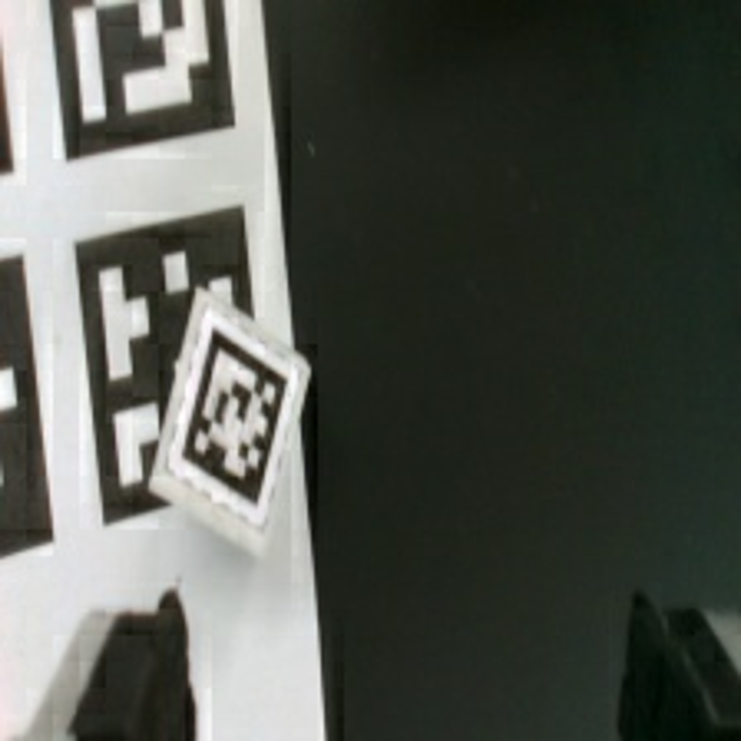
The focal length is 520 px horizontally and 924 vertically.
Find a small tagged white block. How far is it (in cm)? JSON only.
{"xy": [236, 405], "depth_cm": 13.1}
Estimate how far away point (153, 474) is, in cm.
12.8
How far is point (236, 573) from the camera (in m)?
0.161
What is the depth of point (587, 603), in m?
0.182
